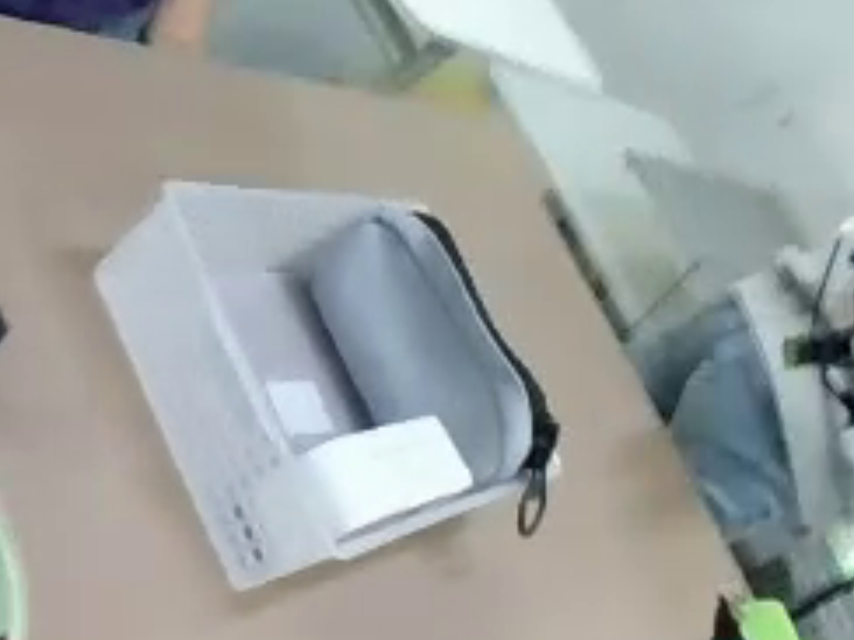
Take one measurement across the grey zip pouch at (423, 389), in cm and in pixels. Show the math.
Real size ≈ 9.9 cm
Opposite edges: (376, 417), (506, 341)
Size in pixels = √((506 − 376)² + (417 − 341)²) = 151 px
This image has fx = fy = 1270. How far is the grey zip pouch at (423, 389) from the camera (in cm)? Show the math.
Distance from the camera = focal length × real size / size in pixels = 1270 × 9.9 / 151 = 83.3 cm
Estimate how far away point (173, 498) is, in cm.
64.4
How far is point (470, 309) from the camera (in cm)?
78.4
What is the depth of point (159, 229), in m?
0.655
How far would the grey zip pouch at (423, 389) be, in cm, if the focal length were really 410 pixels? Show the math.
Distance from the camera = focal length × real size / size in pixels = 410 × 9.9 / 151 = 26.9 cm
